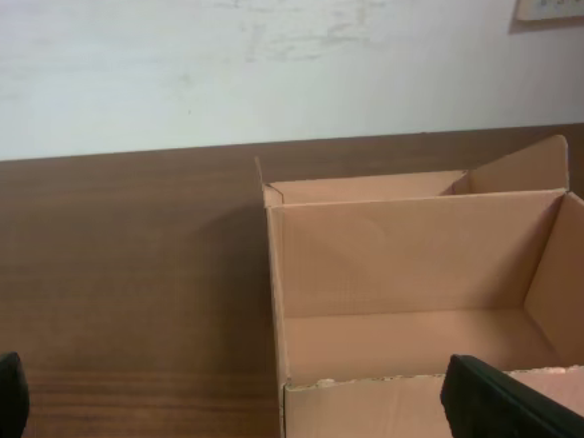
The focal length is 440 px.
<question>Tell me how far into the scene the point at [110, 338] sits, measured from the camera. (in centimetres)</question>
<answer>Approx. 31.5 centimetres</answer>
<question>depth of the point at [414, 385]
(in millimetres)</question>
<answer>Approx. 176 millimetres</answer>
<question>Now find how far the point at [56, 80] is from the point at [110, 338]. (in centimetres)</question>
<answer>Approx. 40.1 centimetres</answer>
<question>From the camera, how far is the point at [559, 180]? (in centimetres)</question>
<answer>Approx. 29.7 centimetres</answer>
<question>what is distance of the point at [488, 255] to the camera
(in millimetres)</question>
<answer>Approx. 316 millimetres</answer>
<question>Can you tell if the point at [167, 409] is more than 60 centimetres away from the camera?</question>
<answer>No</answer>
